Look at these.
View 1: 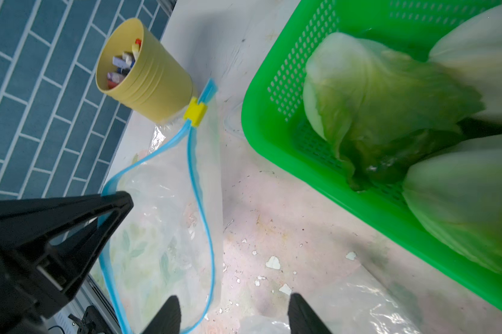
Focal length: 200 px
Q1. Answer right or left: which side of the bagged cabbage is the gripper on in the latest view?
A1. left

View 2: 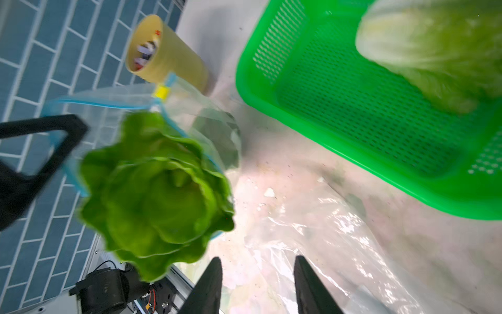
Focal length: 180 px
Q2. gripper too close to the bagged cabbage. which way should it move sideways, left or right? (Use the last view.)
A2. right

